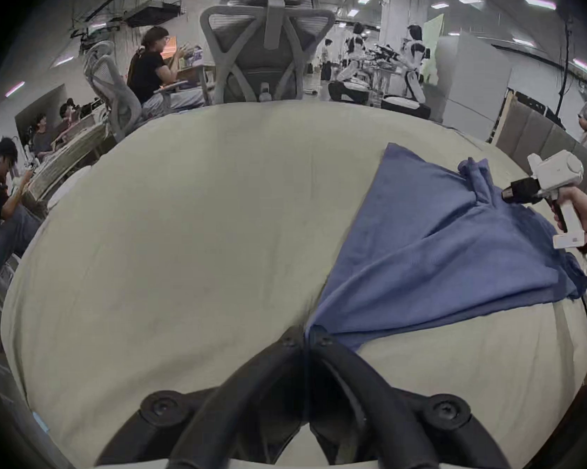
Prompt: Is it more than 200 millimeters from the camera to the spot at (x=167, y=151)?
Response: Yes.

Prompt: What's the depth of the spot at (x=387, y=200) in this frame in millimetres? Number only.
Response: 248

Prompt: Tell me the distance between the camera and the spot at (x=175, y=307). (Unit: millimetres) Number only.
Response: 159

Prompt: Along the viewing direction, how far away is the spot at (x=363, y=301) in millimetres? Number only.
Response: 143

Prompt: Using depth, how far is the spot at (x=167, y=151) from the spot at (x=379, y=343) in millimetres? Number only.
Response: 571

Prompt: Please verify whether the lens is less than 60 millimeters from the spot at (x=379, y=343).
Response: No.

